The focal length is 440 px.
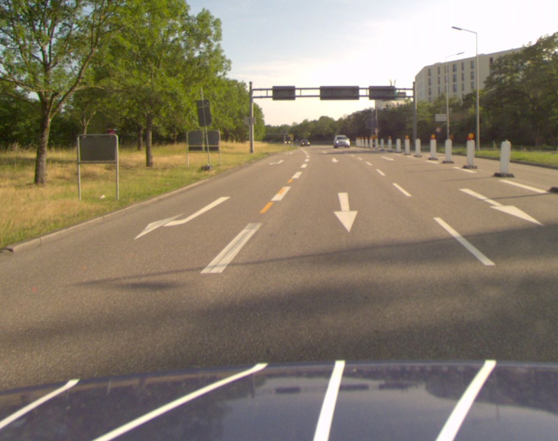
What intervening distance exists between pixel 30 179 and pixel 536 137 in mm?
50439

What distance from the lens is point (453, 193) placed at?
38.2ft

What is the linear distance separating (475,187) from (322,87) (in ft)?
116

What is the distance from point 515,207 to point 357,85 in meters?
38.8

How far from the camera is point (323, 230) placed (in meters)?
8.13

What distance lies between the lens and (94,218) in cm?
1013

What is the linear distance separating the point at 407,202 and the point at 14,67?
13.9 metres

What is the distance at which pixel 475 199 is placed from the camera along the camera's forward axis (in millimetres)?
10331

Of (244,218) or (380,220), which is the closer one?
(380,220)

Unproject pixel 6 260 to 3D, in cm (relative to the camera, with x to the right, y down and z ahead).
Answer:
(-386, 49, 730)

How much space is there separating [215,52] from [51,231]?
60.4 feet

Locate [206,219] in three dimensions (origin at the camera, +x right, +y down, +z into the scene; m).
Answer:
(-1.46, -0.08, 10.02)

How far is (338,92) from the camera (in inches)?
1785

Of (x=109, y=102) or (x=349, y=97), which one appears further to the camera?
(x=349, y=97)

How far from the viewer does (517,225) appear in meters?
7.43

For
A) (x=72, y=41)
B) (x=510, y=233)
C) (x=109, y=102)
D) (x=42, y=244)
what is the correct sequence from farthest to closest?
(x=109, y=102) → (x=72, y=41) → (x=42, y=244) → (x=510, y=233)

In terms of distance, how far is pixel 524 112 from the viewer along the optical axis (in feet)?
143

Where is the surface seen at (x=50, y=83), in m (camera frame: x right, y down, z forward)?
(-7.33, -4.53, 15.14)

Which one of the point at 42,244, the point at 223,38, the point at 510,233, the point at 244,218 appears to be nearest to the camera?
the point at 510,233

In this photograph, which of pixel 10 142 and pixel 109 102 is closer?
pixel 109 102

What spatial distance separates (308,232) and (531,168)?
14118 millimetres

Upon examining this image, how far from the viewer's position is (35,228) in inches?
358

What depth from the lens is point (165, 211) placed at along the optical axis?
1141 cm
